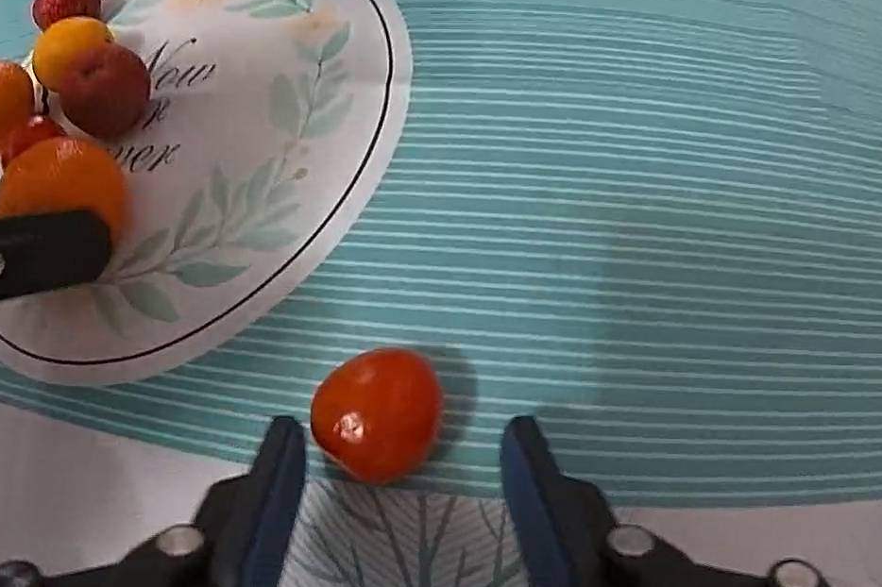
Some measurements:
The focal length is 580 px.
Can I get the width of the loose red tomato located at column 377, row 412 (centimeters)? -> 2.9 cm
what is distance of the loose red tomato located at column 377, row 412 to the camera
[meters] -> 0.118 m
